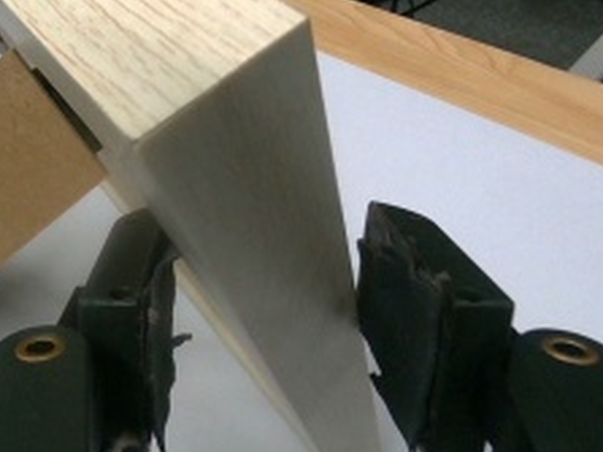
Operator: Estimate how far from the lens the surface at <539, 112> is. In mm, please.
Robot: Approx. 386 mm.
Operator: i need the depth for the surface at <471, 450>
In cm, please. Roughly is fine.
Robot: Approx. 8 cm.
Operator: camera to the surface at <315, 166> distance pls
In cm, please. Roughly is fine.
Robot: Approx. 8 cm.
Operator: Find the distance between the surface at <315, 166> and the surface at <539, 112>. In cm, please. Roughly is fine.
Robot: Approx. 35 cm.
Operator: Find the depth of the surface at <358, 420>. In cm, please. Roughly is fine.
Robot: Approx. 17 cm.
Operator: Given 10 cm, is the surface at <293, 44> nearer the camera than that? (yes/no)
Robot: Yes.
